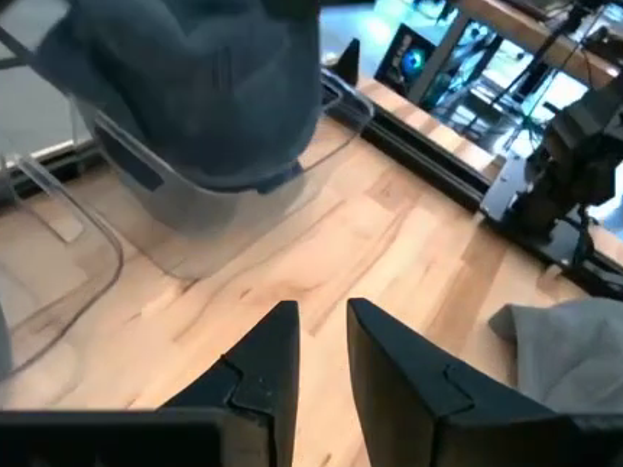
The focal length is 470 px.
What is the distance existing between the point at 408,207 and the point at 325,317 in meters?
0.226

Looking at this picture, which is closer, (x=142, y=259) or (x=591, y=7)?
(x=142, y=259)

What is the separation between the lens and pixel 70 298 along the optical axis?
12.73 inches

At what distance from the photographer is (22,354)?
283 millimetres

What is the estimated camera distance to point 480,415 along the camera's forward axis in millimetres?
58

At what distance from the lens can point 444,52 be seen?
81.32 inches

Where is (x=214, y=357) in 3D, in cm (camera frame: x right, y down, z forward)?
(-7.1, 9.1, 33.6)

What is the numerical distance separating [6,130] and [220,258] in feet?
0.723

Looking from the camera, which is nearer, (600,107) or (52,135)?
(52,135)

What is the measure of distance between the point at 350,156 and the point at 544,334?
1.002 feet

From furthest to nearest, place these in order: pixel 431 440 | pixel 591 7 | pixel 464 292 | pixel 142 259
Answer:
pixel 591 7, pixel 464 292, pixel 142 259, pixel 431 440

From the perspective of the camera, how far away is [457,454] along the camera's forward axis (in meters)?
0.054

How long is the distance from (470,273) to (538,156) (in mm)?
186

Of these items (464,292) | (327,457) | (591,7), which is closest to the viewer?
(327,457)

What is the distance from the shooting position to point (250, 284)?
1.307 feet

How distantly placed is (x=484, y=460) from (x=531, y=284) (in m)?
0.559

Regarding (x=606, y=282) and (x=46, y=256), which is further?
(x=606, y=282)

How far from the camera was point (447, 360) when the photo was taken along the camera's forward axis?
0.074 meters

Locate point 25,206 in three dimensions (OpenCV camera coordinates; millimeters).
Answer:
(-232, -22, 365)

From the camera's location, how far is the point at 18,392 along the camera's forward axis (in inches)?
10.54

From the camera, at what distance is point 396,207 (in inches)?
22.30

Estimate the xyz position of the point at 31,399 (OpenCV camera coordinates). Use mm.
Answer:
(-168, 100, 267)

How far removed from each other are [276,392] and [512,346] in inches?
18.09
